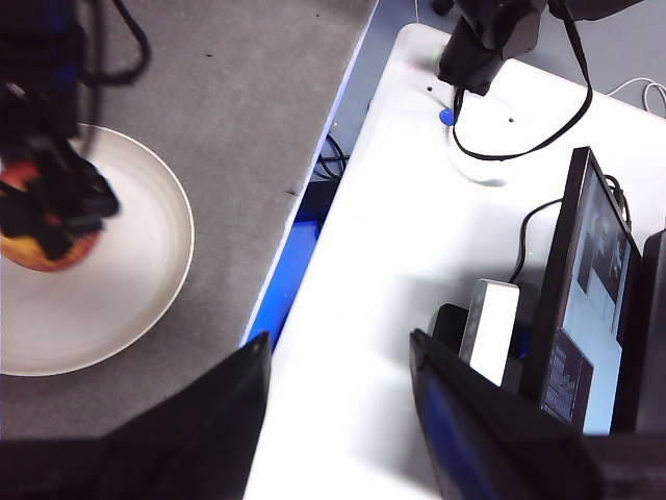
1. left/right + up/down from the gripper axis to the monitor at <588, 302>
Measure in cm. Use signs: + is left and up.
(-17.5, -8.0)
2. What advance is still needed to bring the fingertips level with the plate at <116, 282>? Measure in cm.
22.4
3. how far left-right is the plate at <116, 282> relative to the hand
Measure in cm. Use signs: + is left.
+17.5
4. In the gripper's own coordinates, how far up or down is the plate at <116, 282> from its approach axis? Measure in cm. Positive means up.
-8.2
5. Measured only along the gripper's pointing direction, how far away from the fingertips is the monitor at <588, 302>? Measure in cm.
18.7
